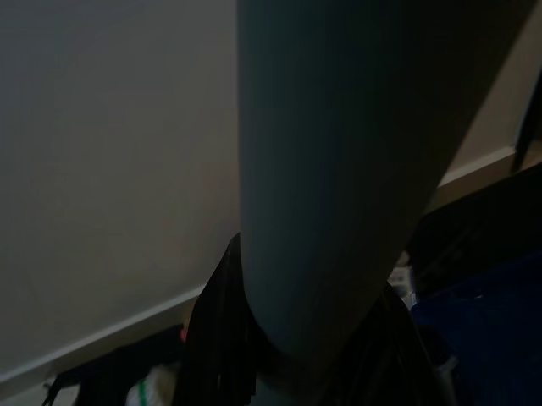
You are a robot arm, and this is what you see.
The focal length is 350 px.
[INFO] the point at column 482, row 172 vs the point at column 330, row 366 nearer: The point at column 330, row 366
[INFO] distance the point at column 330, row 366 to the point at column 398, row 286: 66.7 centimetres
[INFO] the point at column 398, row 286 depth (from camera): 68.4 centimetres
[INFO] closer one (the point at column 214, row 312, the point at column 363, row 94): The point at column 363, row 94
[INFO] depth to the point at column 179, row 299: 75.0 centimetres
